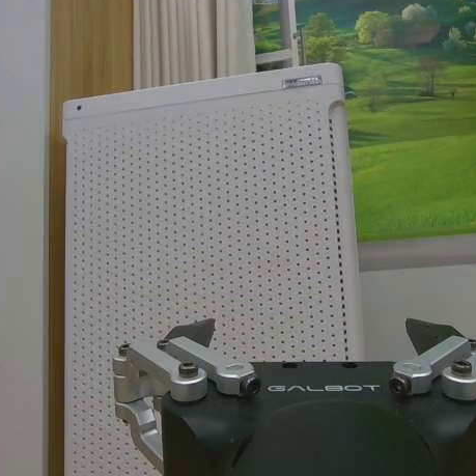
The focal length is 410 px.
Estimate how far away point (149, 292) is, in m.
0.735
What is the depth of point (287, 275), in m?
0.690
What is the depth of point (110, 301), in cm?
74.8
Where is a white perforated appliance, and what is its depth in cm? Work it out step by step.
Pixel: (211, 201)
Opposite edges: (66, 280), (357, 262)
Size in pixels = √((357 − 66)² + (280 − 262)²) = 292 px
Physical size ≈ 54.5 cm
Depth = focal length × physical size ÷ size in pixels = 410 × 54.5 ÷ 292 = 76.5 cm
